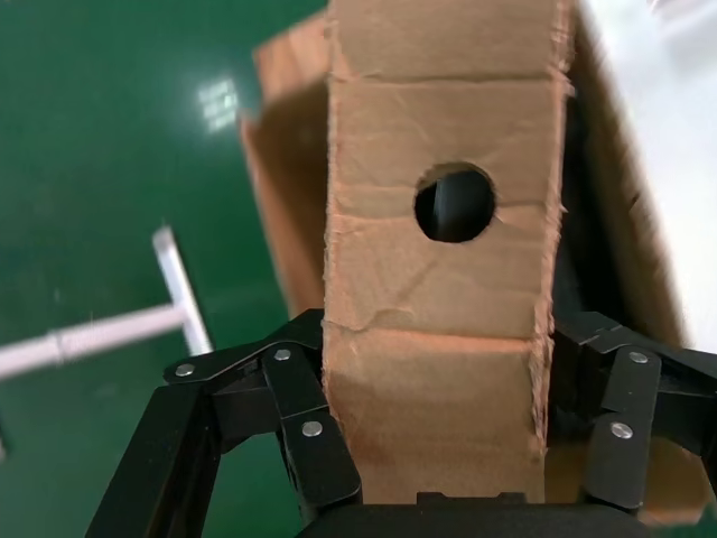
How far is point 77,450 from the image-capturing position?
1.69m

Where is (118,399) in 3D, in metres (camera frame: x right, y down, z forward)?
(-0.742, 0.407, 1.582)

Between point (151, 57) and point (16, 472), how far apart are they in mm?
1520

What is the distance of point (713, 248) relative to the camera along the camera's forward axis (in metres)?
0.47

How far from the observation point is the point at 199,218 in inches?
50.43

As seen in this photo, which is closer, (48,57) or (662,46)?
(662,46)

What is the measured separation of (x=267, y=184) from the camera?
389 millimetres

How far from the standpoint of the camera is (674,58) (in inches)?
17.43

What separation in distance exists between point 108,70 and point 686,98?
1.28 metres

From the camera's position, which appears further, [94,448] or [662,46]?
[94,448]

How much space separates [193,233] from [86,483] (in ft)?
3.40

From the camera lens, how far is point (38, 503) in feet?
5.94

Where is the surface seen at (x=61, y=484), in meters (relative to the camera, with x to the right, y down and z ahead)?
(-1.011, 0.739, 1.751)

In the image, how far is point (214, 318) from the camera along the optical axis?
134.8 cm

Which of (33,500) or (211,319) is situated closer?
(211,319)

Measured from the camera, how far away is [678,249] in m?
0.48

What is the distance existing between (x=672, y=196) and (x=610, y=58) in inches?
6.02

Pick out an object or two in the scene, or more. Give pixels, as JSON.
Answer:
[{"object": "small box", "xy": [439, 280]}]
